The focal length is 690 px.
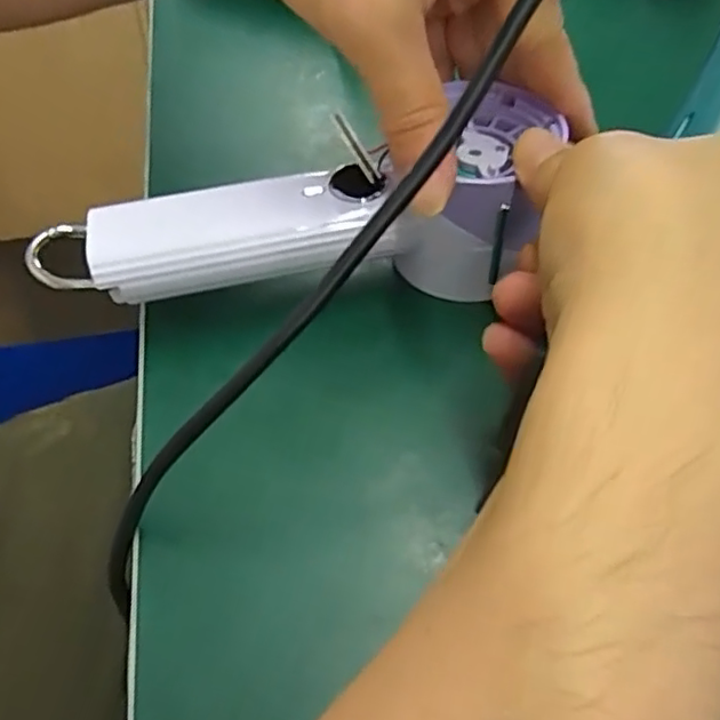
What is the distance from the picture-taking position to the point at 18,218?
1.945ft

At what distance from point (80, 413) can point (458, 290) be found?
260mm

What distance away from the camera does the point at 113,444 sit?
0.407 metres

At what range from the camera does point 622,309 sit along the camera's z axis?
11.7 cm

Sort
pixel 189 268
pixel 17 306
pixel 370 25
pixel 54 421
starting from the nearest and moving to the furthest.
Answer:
1. pixel 370 25
2. pixel 189 268
3. pixel 54 421
4. pixel 17 306

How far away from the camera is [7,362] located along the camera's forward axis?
855 millimetres

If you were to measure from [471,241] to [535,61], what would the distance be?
66 millimetres

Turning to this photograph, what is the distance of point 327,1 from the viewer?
0.202 m

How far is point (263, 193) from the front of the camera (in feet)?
0.846

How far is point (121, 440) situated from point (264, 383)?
0.604ft

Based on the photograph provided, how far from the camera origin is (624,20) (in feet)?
1.508

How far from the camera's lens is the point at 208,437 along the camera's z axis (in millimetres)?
250

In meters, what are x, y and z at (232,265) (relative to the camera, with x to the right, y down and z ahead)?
(-0.046, -0.034, 0.248)

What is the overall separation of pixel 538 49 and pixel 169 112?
0.339 meters

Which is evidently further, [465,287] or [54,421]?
[54,421]

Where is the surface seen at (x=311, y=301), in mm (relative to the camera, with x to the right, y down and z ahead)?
(-13, -16, 188)

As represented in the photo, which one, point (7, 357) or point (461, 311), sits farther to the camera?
point (7, 357)

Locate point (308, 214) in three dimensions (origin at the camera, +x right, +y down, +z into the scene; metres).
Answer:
(-0.019, -0.052, 0.249)

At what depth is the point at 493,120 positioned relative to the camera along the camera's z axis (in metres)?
0.267

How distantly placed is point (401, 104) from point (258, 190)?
0.226ft

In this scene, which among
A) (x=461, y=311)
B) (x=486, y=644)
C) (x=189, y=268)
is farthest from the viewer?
(x=461, y=311)

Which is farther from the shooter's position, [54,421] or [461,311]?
[54,421]

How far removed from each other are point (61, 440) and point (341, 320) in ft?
0.720
